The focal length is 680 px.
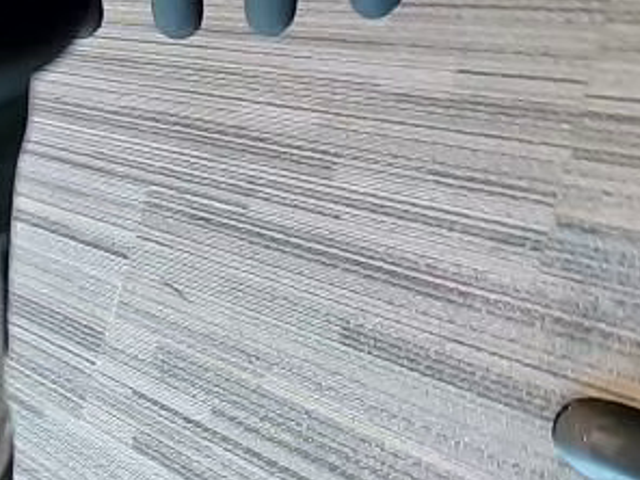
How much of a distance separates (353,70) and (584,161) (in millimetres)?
223

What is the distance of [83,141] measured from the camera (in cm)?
86.5

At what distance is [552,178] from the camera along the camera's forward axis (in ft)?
2.134

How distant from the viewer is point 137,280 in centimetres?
80.2

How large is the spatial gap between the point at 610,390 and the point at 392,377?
0.165m

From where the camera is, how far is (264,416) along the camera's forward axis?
72.3 centimetres

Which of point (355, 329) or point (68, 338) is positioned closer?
point (355, 329)

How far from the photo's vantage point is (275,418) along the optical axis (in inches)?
28.28

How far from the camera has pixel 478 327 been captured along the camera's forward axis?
661 millimetres

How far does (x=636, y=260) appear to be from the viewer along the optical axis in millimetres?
625

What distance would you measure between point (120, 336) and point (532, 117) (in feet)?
1.622

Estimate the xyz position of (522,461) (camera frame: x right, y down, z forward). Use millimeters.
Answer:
(155, 176, 641)

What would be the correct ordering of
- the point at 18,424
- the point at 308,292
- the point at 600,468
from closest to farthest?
the point at 600,468, the point at 308,292, the point at 18,424

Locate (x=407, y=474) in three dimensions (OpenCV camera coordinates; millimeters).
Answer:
(70, 203, 669)

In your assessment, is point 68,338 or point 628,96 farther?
point 68,338

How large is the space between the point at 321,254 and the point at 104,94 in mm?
373

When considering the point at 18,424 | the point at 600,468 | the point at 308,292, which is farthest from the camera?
the point at 18,424

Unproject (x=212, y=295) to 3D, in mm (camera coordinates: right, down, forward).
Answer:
(-116, 62, 760)

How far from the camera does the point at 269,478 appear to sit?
28.17 inches

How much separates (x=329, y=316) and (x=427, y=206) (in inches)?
5.56

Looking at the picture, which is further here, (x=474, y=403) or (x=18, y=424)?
(x=18, y=424)

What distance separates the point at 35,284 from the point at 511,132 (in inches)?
23.46

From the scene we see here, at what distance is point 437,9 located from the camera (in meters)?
0.701
